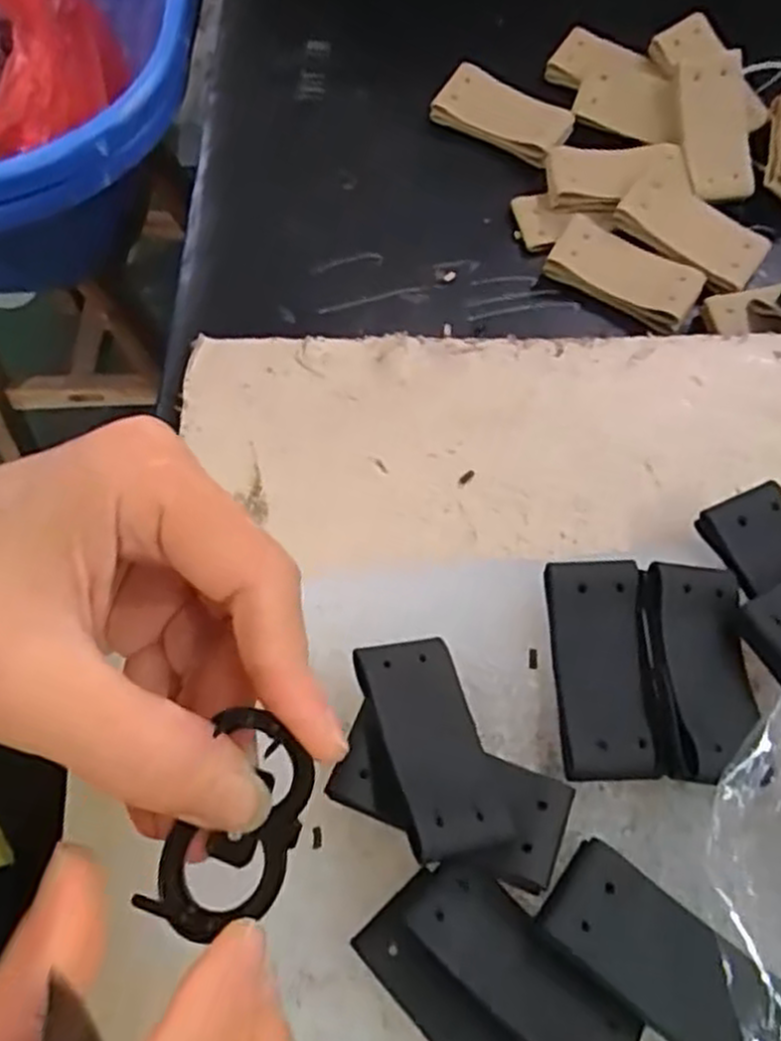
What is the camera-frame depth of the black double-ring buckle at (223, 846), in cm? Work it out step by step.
Edge pixels: (282, 723), (184, 939)
True size parallel to the image plane ~ 5.1 cm
Size in pixels = sqrt((282 - 184)**2 + (939 - 723)**2) = 237 px
Focal length ~ 780 px
Depth = focal length * true size / size in pixels = 780 * 5.1 / 237 = 16.8 cm
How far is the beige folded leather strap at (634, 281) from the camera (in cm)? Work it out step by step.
Edge pixels: (554, 242), (693, 308)
True size parallel to the image plane ~ 6.6 cm
Size in pixels = sqrt((693 - 554)**2 + (308 - 242)**2) = 154 px
Depth = focal length * true size / size in pixels = 780 * 6.6 / 154 = 33.4 cm
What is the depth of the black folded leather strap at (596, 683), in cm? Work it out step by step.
Edge pixels: (591, 561), (615, 780)
True size parallel to the image plane ~ 6.2 cm
Size in pixels = sqrt((615 - 591)**2 + (780 - 561)**2) = 220 px
Depth = focal length * true size / size in pixels = 780 * 6.2 / 220 = 22.0 cm
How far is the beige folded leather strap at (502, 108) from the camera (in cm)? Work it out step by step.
Edge pixels: (441, 87), (561, 145)
True size parallel to the image plane ~ 6.1 cm
Size in pixels = sqrt((561 - 441)**2 + (145 - 87)**2) = 133 px
Depth = focal length * true size / size in pixels = 780 * 6.1 / 133 = 35.8 cm
